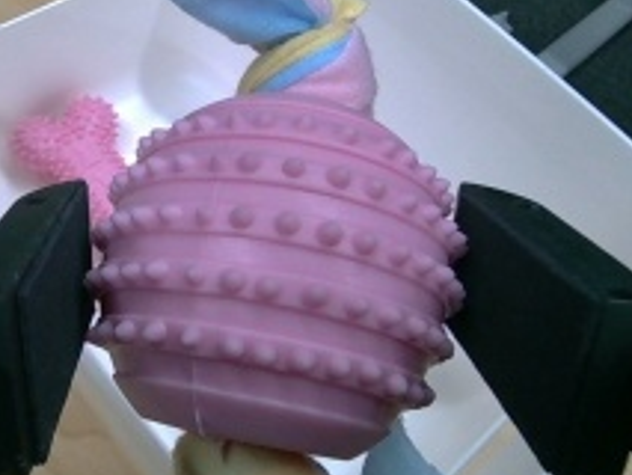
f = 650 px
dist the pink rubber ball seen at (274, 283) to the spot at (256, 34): 42 mm
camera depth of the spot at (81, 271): 90 mm
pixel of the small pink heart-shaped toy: (63, 143)
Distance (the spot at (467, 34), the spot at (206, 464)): 208 mm
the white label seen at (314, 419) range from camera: No white label in this image
